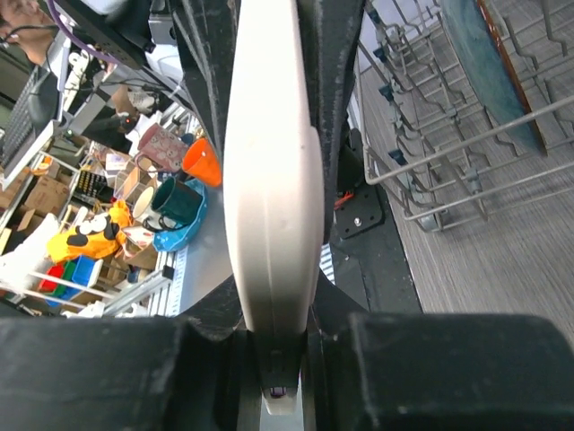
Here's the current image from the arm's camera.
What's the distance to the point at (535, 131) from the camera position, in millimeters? Approximately 241 mm.
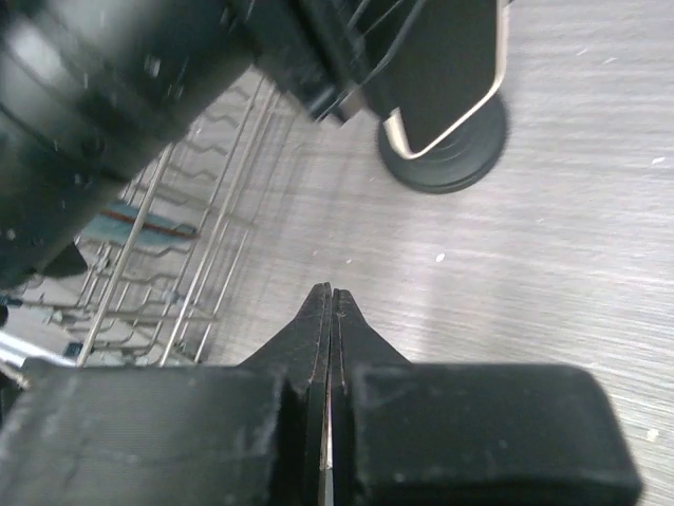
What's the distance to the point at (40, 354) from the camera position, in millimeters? Approximately 481 mm.
